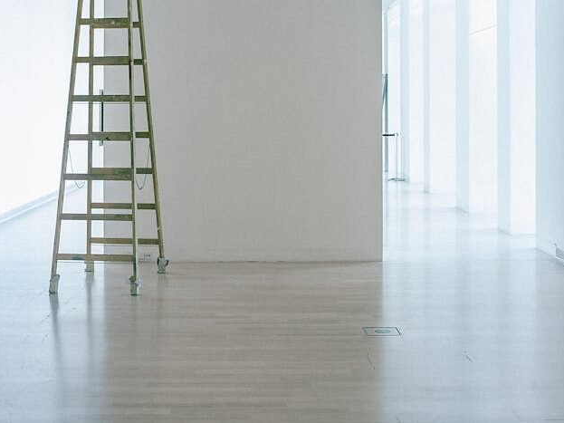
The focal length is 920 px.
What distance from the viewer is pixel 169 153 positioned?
7.83m

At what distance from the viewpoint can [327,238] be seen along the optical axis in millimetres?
7833

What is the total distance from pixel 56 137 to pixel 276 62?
792 centimetres

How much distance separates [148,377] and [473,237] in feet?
18.1

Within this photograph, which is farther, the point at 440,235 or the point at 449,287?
the point at 440,235

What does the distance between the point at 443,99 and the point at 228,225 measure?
25.7ft

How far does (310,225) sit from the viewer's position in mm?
7843

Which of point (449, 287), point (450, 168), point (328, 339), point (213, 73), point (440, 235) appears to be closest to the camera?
point (328, 339)

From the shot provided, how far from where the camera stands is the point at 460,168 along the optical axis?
12.2 meters

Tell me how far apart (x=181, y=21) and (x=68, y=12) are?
8843 millimetres

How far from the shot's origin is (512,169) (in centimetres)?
965

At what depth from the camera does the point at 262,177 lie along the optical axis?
7854 mm

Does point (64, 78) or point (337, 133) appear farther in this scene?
point (64, 78)

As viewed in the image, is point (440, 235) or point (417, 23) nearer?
point (440, 235)

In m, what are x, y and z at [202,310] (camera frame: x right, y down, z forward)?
(-0.50, 0.62, 5.79)

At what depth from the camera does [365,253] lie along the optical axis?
781 cm

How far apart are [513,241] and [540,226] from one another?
539mm

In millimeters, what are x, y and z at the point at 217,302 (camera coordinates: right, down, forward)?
(-423, 595, 6058)

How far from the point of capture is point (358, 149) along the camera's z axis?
7.82 meters

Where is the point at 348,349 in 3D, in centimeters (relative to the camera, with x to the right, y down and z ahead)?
(34, 71, 479)

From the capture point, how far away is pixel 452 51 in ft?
48.9

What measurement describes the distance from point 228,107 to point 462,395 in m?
4.39

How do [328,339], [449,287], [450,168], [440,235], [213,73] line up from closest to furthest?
[328,339], [449,287], [213,73], [440,235], [450,168]
